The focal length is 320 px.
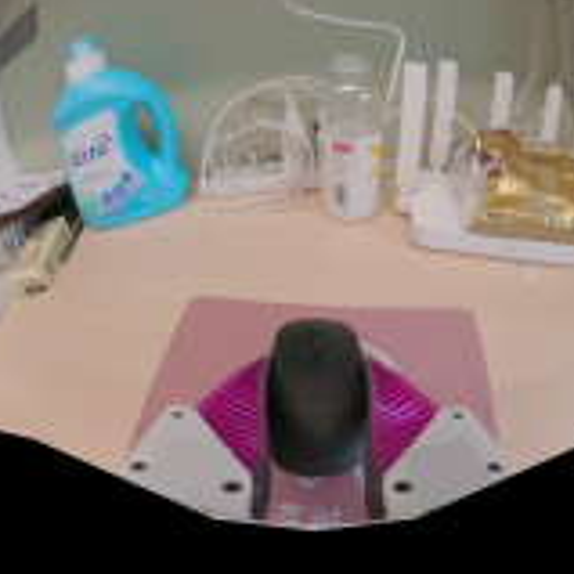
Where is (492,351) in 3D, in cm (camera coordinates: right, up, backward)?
(16.7, -6.0, -21.7)

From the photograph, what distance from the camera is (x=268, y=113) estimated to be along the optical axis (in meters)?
0.392

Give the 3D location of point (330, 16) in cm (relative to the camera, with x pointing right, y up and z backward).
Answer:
(4.7, 33.6, -28.5)

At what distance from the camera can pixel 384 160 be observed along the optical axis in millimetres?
413

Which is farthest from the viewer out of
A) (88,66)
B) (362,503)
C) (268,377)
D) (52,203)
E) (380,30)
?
(52,203)

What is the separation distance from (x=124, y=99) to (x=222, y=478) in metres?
0.399

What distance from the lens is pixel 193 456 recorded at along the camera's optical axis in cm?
8.1

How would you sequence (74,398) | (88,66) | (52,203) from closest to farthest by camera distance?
(74,398) → (88,66) → (52,203)

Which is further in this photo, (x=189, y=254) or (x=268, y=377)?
(x=189, y=254)

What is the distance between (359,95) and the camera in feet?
0.849

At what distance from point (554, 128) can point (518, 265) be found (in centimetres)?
19.7

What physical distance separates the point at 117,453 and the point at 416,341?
25.8cm

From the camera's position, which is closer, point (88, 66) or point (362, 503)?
point (362, 503)

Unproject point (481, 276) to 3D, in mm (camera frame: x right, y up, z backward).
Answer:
(194, 6, -274)

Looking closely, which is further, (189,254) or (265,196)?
(265,196)

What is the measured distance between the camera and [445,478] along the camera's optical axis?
66mm

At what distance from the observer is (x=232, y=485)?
7.3cm

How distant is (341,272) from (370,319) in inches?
2.49

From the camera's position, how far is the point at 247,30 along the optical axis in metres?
0.309

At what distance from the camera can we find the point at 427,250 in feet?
1.017

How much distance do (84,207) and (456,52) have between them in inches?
22.39

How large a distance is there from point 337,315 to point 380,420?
0.554 ft

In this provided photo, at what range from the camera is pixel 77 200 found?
37.5 cm
